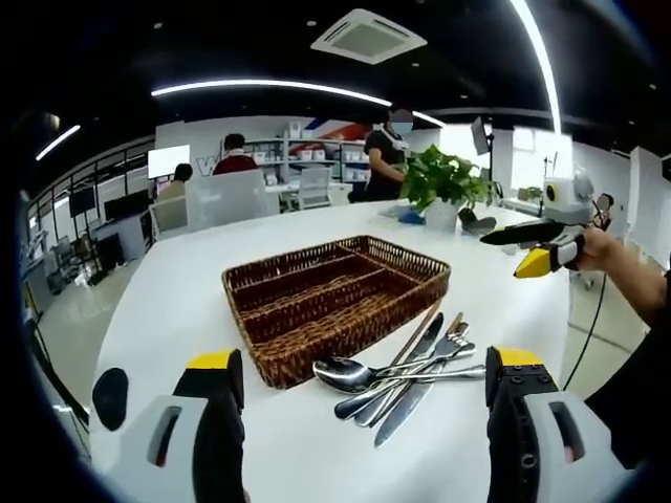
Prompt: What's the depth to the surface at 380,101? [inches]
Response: Roughly 141.9 inches.

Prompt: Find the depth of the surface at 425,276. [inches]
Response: I'd say 16.9 inches.

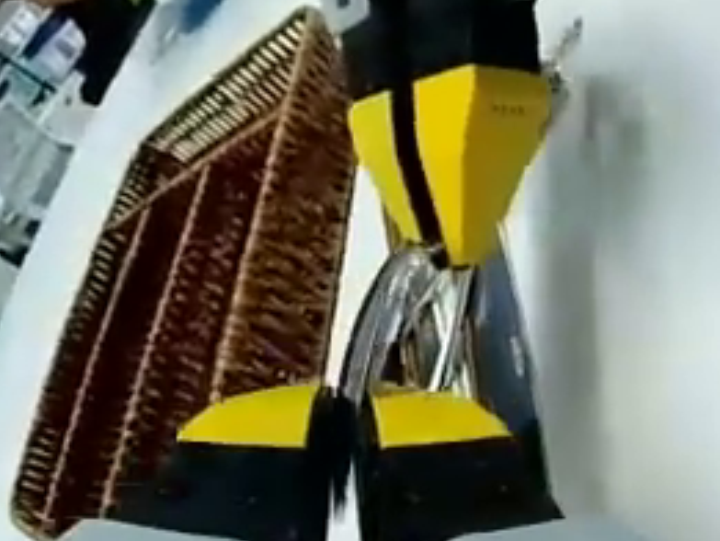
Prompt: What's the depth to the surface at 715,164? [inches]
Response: Roughly 6.4 inches.

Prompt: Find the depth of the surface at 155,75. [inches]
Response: I'd say 33.9 inches.

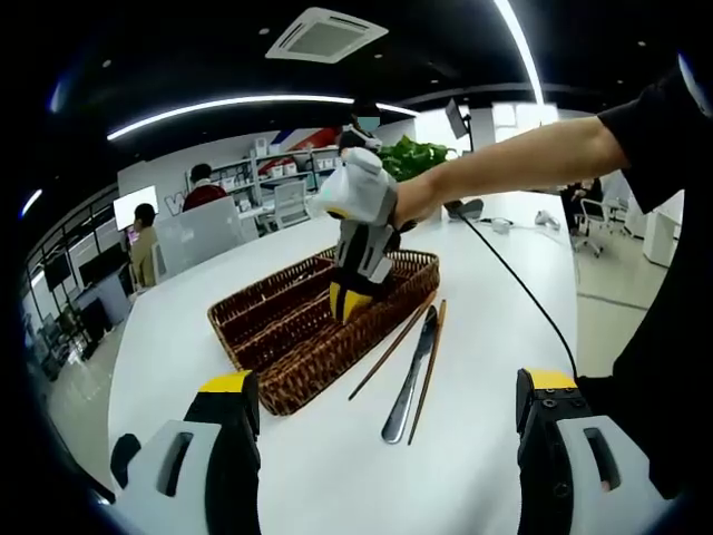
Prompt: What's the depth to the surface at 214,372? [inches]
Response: Roughly 10.0 inches.

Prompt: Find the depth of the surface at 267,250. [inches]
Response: I'd say 31.5 inches.

